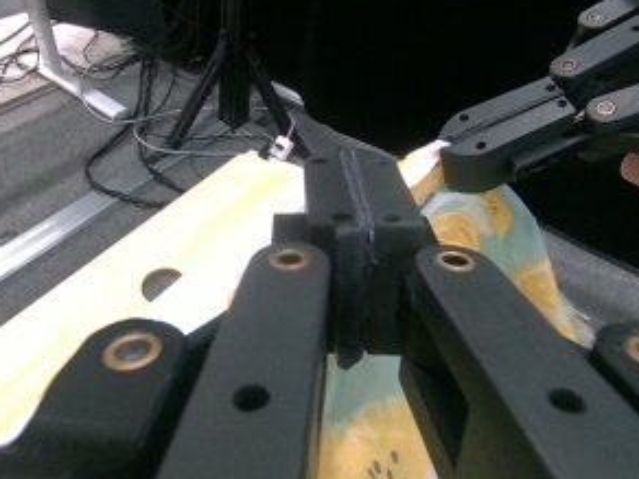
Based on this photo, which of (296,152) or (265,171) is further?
(296,152)

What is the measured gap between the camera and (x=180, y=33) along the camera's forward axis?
181.4 centimetres

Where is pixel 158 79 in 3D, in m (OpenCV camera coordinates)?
(-0.634, -0.629, 1.851)

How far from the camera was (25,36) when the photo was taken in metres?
1.845

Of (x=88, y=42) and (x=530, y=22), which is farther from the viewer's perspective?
(x=88, y=42)

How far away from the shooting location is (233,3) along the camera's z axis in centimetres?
140.4

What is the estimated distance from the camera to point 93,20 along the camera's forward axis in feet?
5.601

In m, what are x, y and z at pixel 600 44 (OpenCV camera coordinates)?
(0.096, -0.066, 0.161)

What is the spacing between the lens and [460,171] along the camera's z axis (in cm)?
16.4

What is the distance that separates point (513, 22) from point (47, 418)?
1380mm

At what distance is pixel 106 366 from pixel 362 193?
0.201 feet

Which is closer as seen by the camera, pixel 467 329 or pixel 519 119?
pixel 467 329

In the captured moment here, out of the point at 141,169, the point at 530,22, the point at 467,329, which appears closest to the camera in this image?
the point at 467,329

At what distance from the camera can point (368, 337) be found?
9.5cm

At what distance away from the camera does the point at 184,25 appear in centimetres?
178.2

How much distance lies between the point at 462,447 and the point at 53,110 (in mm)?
1864

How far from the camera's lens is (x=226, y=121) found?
1.708 meters

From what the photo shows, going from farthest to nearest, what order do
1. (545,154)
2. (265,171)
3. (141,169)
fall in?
(141,169), (265,171), (545,154)

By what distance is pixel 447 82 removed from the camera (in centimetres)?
137.1

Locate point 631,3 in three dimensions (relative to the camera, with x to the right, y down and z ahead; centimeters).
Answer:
(10.9, -8.3, 16.5)

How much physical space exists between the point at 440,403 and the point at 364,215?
3.7cm

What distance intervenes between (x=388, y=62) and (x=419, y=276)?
1472 mm

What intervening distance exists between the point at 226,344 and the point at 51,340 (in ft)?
1.576
